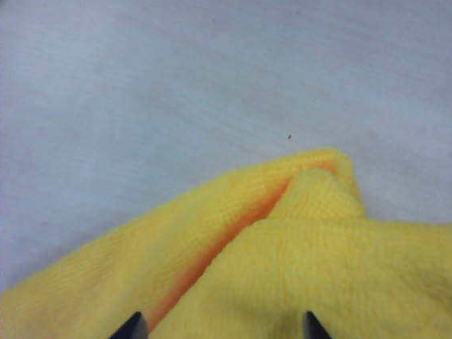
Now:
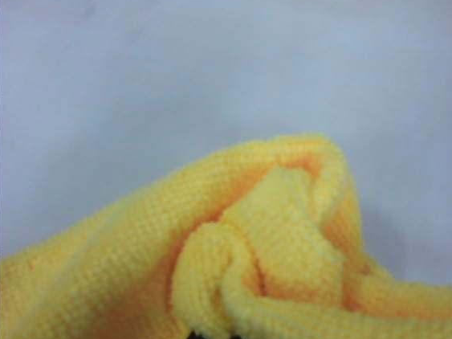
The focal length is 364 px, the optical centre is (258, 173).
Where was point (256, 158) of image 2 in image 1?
moved
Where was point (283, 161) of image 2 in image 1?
moved
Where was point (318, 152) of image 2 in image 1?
moved
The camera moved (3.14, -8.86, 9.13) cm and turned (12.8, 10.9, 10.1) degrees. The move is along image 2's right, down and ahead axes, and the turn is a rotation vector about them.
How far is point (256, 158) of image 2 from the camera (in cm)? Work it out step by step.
Same point in image 1: it moved, so can't triangulate
Depth ≈ 11.1 cm
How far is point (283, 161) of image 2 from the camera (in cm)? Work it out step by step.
Same point in image 1: it moved, so can't triangulate
Depth ≈ 11.1 cm
